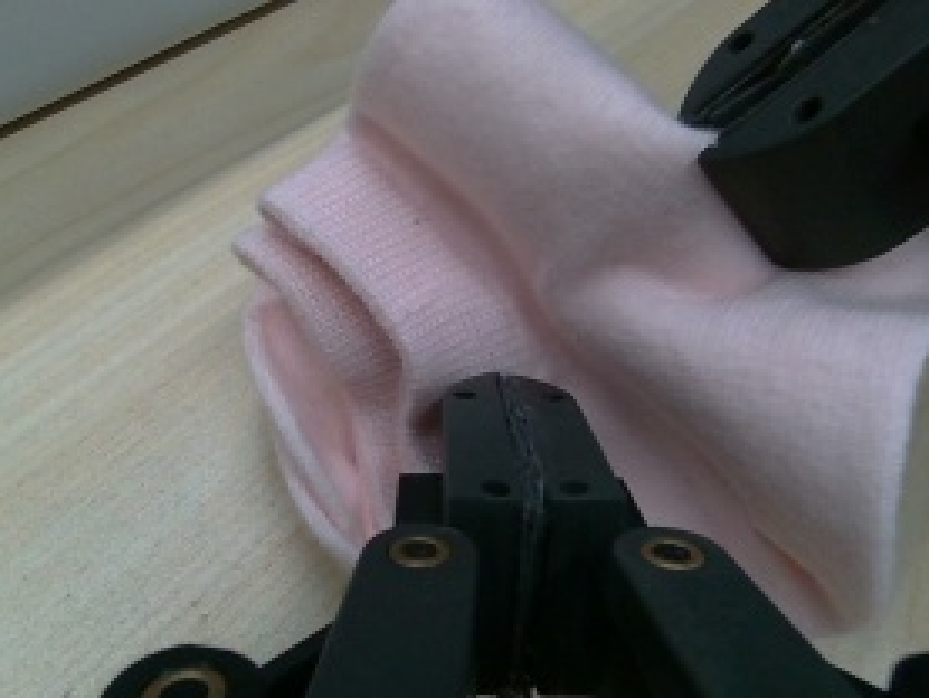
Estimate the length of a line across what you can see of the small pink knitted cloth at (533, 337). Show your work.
Physical size ~ 7.9 cm
Endpoints: (276, 185), (894, 550)
Apparent size = sqrt((894 - 276)**2 + (550 - 185)**2) = 718 px
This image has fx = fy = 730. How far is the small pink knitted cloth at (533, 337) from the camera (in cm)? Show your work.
Depth = focal length * physical size / apparent size = 730 * 7.9 / 718 = 8.0 cm
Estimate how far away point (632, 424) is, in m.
0.09
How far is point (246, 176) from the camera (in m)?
0.16
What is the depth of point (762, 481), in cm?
7.3
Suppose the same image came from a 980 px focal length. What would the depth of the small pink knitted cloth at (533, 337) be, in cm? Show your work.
Depth = focal length * physical size / apparent size = 980 * 7.9 / 718 = 10.8 cm
